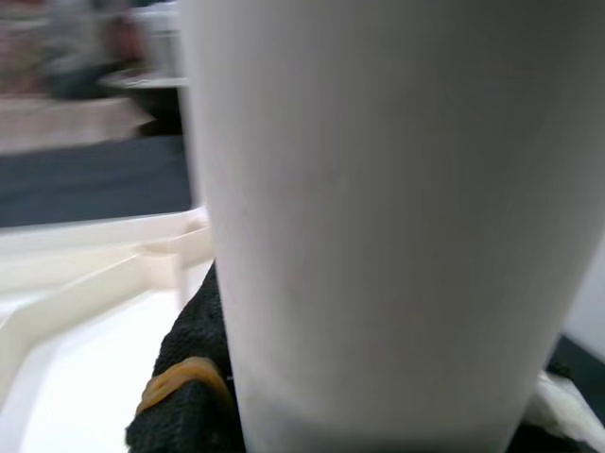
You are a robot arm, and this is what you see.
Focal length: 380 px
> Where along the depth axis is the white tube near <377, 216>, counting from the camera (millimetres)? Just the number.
45
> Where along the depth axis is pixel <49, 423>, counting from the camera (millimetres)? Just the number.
193
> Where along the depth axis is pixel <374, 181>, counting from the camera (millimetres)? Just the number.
44
